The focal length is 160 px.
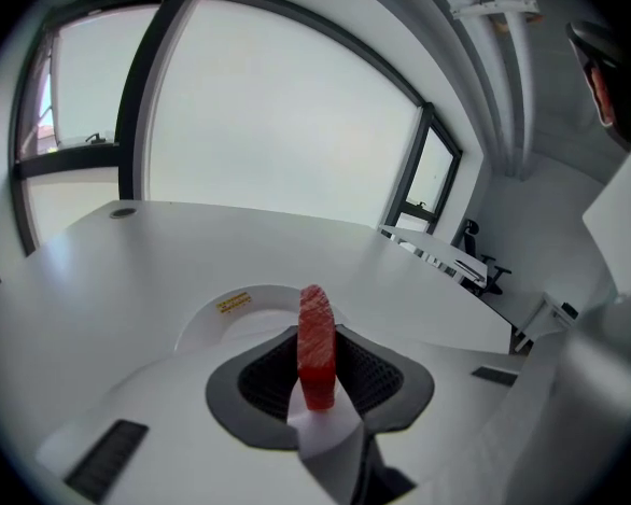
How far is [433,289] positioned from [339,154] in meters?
0.854

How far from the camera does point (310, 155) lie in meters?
0.786

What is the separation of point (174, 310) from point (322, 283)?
0.194 metres

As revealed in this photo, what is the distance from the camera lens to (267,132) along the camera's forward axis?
64.1 centimetres

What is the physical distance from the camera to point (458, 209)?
139.3cm

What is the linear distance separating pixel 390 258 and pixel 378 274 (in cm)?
11.4

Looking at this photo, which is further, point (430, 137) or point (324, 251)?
point (430, 137)

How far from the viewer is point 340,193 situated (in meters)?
0.992

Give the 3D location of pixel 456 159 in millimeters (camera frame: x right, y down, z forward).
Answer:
(1541, -1005, 1290)

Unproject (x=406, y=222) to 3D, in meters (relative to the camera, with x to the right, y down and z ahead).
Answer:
(0.882, -0.289, 1.439)

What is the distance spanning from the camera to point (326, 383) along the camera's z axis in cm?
7.2

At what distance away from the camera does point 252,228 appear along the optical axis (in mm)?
358

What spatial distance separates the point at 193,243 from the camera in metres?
0.242

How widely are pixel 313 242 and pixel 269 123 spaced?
0.660 m

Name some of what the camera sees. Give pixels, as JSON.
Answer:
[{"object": "plate", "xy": [226, 309]}]

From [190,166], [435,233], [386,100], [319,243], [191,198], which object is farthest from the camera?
[435,233]

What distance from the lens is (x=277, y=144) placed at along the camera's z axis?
2.259 ft

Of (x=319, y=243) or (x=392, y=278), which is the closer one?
(x=392, y=278)
